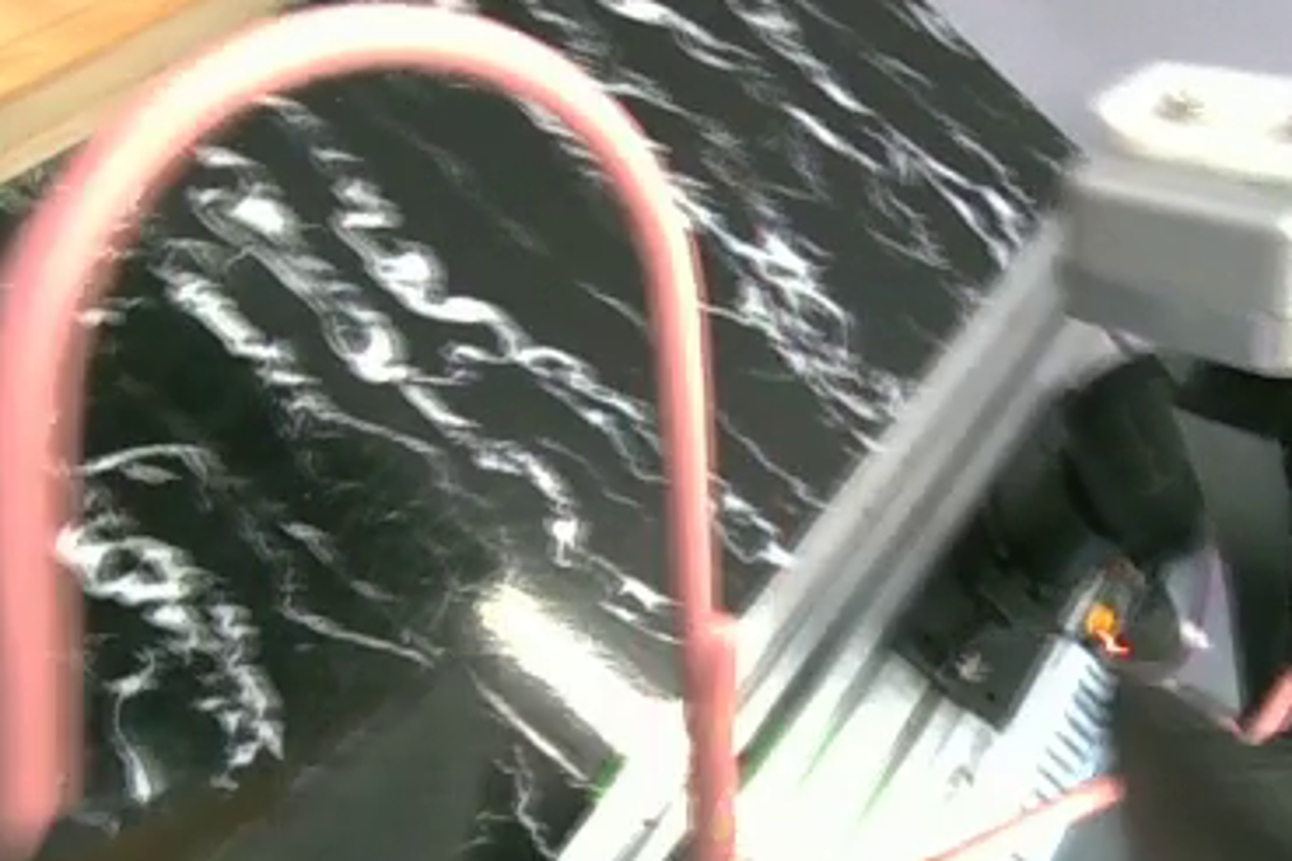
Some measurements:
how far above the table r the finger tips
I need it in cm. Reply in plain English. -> The fingertips are 35.7 cm off the table.
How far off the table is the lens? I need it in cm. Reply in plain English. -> The camera is 48.2 cm above the table.
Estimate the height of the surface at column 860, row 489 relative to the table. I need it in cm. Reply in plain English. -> Relative to the table, the height of the surface at column 860, row 489 is 0.0 cm.
